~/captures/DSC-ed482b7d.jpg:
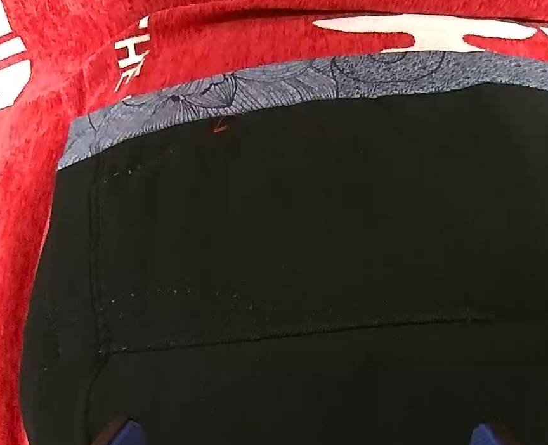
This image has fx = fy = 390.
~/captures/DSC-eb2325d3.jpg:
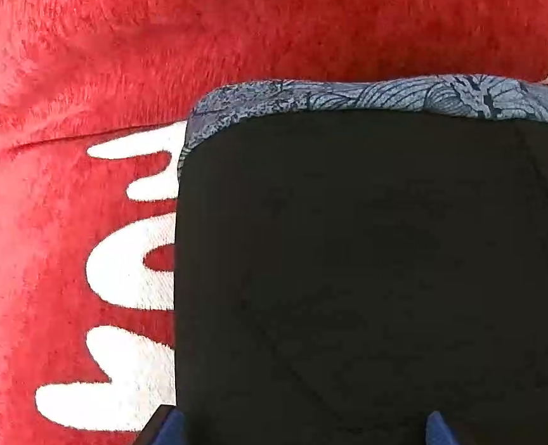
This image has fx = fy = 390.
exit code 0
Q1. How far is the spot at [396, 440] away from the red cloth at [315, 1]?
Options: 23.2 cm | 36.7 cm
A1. 23.2 cm

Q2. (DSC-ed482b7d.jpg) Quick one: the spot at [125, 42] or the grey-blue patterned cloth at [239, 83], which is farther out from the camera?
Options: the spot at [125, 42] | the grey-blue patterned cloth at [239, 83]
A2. the spot at [125, 42]

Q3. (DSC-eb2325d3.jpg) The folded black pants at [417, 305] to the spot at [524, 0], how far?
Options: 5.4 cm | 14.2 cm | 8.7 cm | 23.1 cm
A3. 23.1 cm

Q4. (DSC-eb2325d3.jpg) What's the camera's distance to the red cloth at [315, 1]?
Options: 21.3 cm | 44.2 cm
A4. 21.3 cm

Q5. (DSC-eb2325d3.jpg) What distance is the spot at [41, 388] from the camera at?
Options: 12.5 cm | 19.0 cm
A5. 19.0 cm

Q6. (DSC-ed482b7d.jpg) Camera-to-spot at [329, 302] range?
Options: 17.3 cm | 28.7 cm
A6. 17.3 cm

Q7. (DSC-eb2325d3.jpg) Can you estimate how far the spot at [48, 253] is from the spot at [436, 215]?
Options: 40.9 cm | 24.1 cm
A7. 24.1 cm

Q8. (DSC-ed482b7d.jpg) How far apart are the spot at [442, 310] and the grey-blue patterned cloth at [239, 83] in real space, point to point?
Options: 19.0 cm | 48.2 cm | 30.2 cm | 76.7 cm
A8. 19.0 cm

